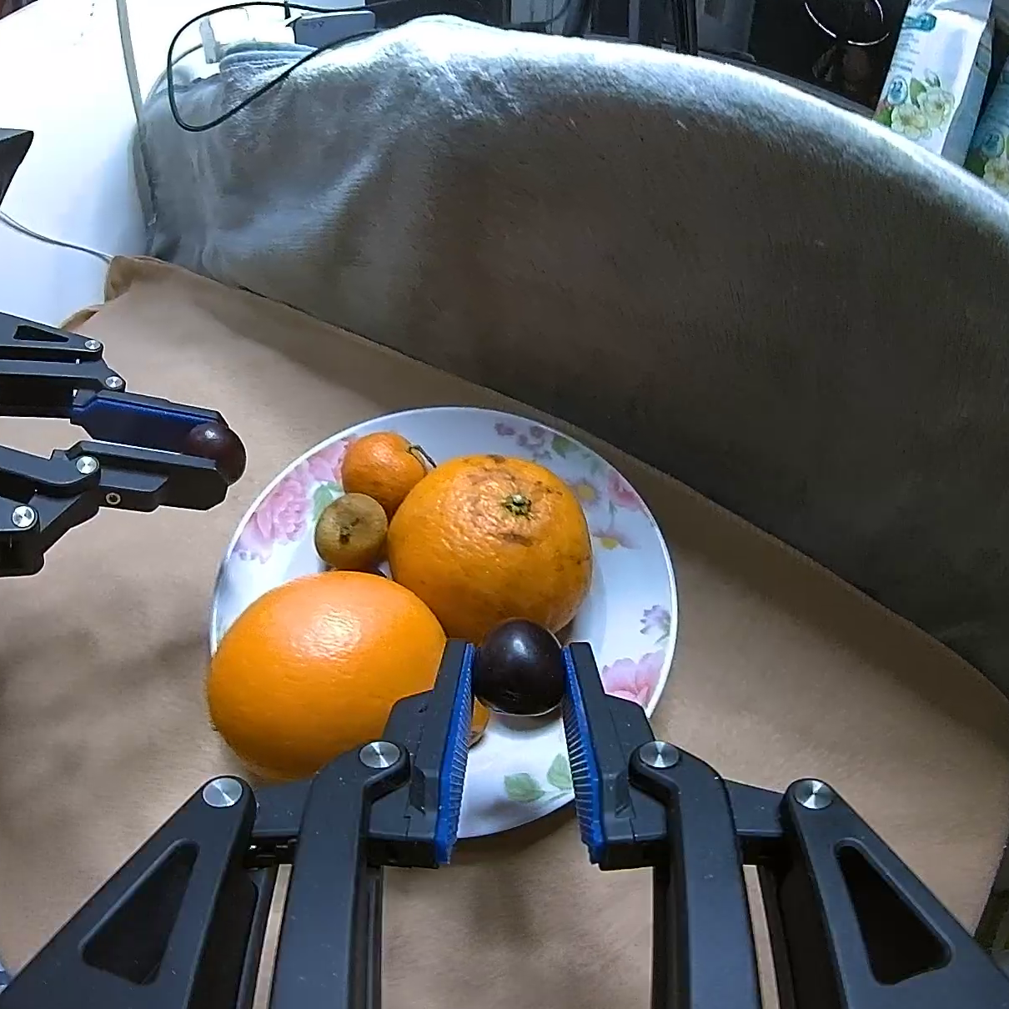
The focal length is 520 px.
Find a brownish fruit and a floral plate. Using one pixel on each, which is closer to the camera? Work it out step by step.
Brownish fruit: at (352, 532), depth ≈ 17.3 cm
Floral plate: at (642, 534), depth ≈ 19.6 cm
Comparison: 17.3 < 19.6
Closer: brownish fruit
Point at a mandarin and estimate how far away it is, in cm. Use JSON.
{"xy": [384, 471], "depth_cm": 19.3}
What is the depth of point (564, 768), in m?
0.15
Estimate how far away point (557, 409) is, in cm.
24.2
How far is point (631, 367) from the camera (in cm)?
19.8
